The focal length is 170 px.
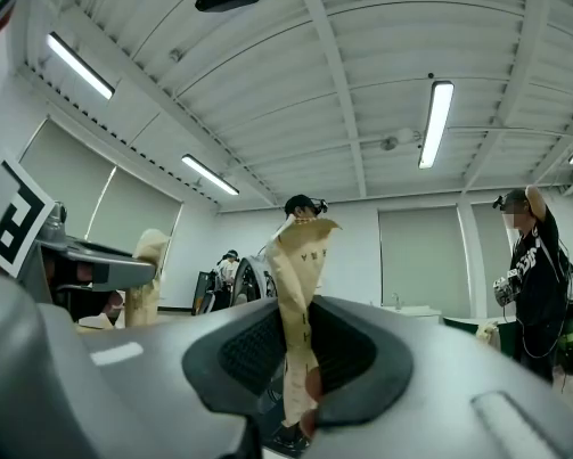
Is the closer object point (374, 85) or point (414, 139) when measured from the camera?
point (374, 85)

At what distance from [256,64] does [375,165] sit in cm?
197.5

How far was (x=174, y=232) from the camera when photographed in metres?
3.468

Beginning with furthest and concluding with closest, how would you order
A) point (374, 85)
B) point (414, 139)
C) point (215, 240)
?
point (215, 240) → point (414, 139) → point (374, 85)

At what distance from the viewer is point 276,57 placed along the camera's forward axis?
3.412ft

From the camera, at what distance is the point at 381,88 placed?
112.1 centimetres

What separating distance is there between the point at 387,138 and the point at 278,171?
1.734m

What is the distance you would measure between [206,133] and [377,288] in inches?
130.34

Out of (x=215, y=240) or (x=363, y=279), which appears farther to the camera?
(x=215, y=240)

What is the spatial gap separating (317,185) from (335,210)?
0.589 meters

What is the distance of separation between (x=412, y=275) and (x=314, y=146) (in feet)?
7.983

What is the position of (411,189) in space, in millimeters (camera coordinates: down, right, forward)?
(-626, 2058, 2350)

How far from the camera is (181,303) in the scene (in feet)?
11.482

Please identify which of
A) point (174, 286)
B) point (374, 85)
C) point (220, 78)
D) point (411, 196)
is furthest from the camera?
point (174, 286)

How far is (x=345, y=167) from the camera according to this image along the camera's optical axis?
234.1cm

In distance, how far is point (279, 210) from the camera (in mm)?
3623

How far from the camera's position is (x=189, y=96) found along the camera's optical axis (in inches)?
57.42

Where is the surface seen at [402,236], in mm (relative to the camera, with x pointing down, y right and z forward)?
(148, 1911, 2484)

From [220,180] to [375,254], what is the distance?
8.903 feet

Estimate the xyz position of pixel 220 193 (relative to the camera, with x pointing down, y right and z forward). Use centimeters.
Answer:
(-80.2, -150.5, 373.9)

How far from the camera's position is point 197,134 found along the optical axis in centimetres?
187.4

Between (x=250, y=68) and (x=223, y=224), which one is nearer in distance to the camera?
(x=250, y=68)

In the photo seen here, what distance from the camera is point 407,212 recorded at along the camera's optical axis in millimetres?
2538
